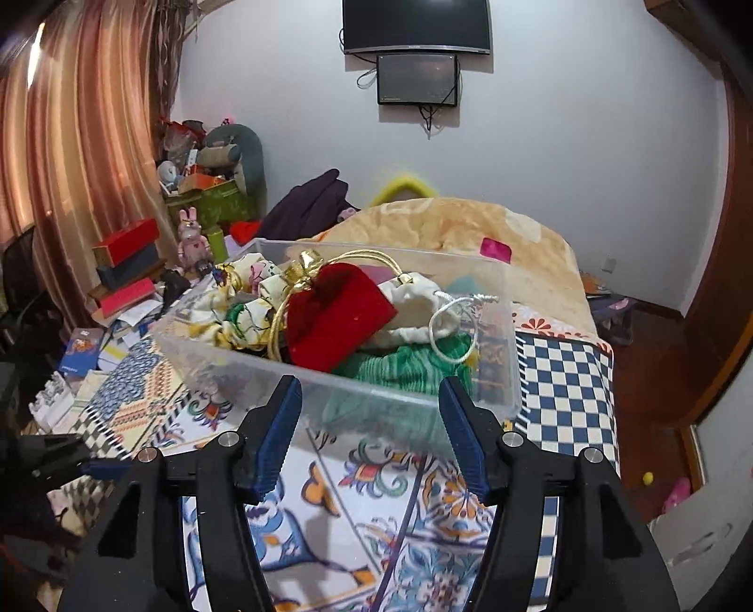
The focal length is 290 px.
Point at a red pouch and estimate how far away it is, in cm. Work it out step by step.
Location: (343, 309)
Endpoints: (288, 351), (371, 280)
Size in pixels = √((371 - 288)² + (351 - 280)²) = 109 px
Real size ≈ 7.5 cm
Distance from the camera = focal length × real size / size in pixels = 290 × 7.5 / 109 = 20.0 cm
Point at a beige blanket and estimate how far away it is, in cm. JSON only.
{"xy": [542, 275], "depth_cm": 61.0}
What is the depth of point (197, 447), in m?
0.184
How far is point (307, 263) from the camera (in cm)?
20.2
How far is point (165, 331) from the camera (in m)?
0.190
